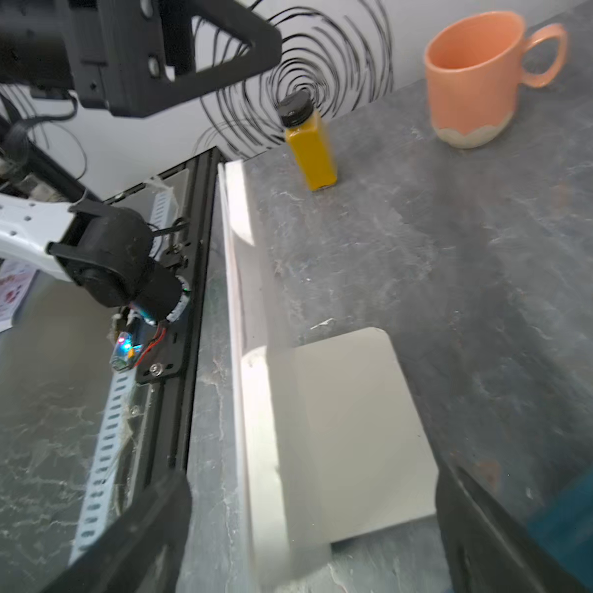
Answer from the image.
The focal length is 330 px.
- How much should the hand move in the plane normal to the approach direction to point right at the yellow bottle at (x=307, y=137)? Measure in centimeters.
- left 1.0 cm; up 6.9 cm
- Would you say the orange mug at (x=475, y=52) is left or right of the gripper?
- right
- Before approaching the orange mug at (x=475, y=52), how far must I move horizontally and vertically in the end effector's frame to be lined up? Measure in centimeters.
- right 17.6 cm; up 14.9 cm
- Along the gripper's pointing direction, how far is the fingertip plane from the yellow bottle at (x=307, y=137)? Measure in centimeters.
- approximately 36.3 cm
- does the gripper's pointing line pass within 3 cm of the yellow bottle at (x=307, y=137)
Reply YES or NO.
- NO
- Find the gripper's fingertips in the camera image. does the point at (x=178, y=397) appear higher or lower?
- higher
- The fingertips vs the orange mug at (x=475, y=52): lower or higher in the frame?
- lower
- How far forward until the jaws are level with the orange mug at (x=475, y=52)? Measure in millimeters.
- approximately 377 mm
